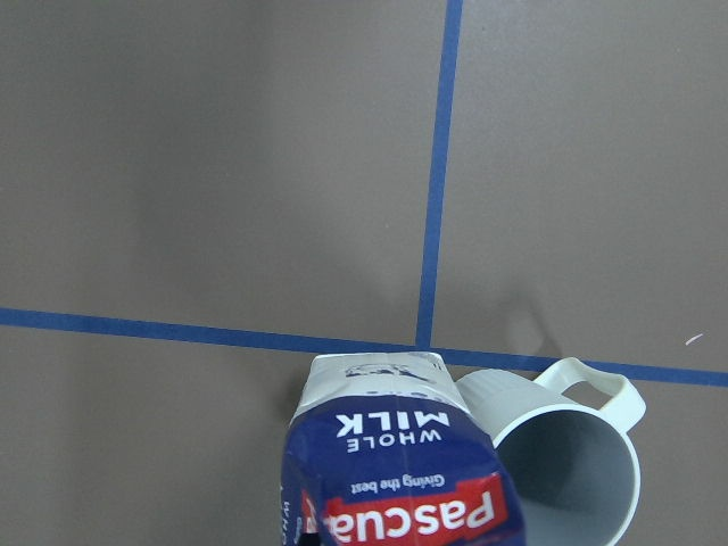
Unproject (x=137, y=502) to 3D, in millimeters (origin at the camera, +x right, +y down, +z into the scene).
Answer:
(-136, 136, 316)

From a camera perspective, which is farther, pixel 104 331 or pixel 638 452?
pixel 638 452

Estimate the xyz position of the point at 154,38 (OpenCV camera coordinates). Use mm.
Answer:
(-124, -141, 312)

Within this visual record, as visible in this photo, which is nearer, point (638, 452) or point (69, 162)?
point (69, 162)

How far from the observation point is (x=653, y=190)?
35.3 cm

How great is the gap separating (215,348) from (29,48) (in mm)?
204

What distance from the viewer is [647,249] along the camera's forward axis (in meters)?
0.354

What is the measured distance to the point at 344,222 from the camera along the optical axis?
1.077 feet

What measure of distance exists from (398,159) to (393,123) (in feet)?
0.075

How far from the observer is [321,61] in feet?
1.063

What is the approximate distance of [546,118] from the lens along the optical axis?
13.49 inches

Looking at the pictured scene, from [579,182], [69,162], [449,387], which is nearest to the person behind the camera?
[449,387]

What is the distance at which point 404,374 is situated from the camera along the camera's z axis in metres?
0.209

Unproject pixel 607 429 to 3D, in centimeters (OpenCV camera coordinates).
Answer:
(12.0, 7.6, 26.0)

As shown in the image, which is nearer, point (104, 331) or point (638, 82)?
point (104, 331)

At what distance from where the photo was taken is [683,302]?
358 millimetres

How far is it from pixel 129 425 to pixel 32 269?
0.107 metres

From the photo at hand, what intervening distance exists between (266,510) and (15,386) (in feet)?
0.541

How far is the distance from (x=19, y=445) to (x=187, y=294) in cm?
13.0

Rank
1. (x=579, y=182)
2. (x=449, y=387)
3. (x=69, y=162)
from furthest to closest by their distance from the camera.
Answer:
1. (x=579, y=182)
2. (x=69, y=162)
3. (x=449, y=387)

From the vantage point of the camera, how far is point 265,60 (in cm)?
32.0

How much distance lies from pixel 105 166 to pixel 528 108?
26.3cm

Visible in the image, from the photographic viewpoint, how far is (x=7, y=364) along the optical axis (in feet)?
1.001
